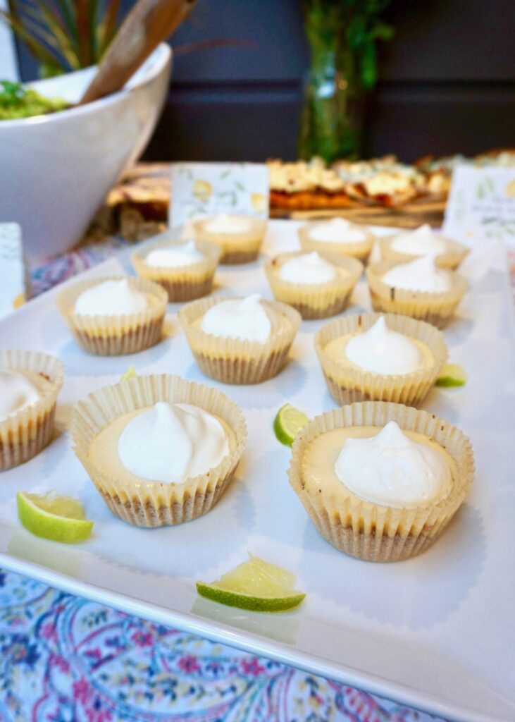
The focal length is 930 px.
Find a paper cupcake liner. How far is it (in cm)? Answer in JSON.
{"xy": [375, 518], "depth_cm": 37.9}
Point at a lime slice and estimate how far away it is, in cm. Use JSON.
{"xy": [254, 587], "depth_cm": 37.3}
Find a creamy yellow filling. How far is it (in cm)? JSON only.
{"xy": [332, 449], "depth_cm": 42.2}
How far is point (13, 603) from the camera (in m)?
0.403
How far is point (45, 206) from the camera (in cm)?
59.6
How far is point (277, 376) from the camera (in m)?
0.503
